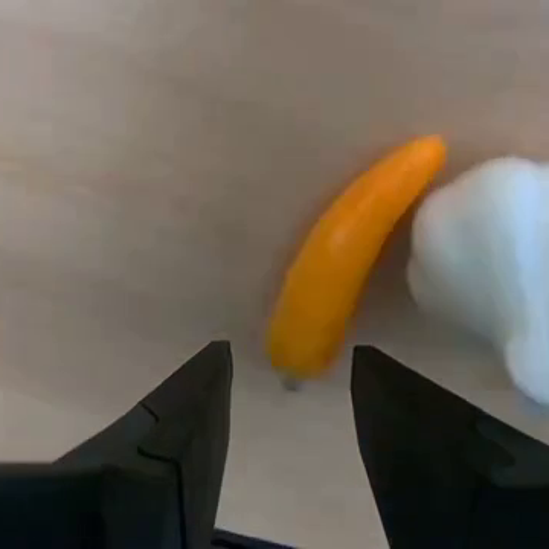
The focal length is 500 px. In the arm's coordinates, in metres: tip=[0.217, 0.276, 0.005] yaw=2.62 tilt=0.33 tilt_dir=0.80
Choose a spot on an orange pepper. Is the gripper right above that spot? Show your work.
Orange pepper: at (354, 227)
Spot straight below the gripper: (296, 340)
Offset right in the picture ≈ 0.007 m
Offset up in the picture ≈ 0.035 m
Picture right, in the arm's axes = (cos(yaw), sin(yaw)) = (cos(2.62), sin(2.62)) = (-0.867, 0.498)
Picture up, in the arm's axes = (-sin(yaw), cos(yaw)) = (-0.498, -0.867)
Move = offset right × picture right + offset up × picture up = 0.007 × (-0.867, 0.498) + 0.035 × (-0.498, -0.867) = (-0.023, -0.027) m
Goal = tip + move = (0.217, 0.276) + (-0.023, -0.027) = (0.194, 0.249) m
Distance to move = √((-0.023)² + (-0.027)²) = 0.035 m
Lined up (within 0.02 m)? 0.035 ≥ 0.02, so no
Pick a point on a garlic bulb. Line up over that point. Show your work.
Garlic bulb: at (526, 266)
Spot straight below the gripper: (296, 340)
Offset right in the picture ≈ 0.032 m
Offset up in the picture ≈ 0.038 m
Picture right, in the arm's axes = (cos(yaw), sin(yaw)) = (cos(2.62), sin(2.62)) = (-0.867, 0.498)
Picture up, in the arm's axes = (-sin(yaw), cos(yaw)) = (-0.498, -0.867)
Move = offset right × picture right + offset up × picture up = 0.032 × (-0.867, 0.498) + 0.038 × (-0.498, -0.867) = (-0.047, -0.017) m
Goal = tip + move = (0.217, 0.276) + (-0.047, -0.017) = (0.170, 0.259) m
Distance to move = √((-0.047)² + (-0.017)²) = 0.050 m
Lined up before moving (within 0.02 m)? 0.050 ≥ 0.02, so no
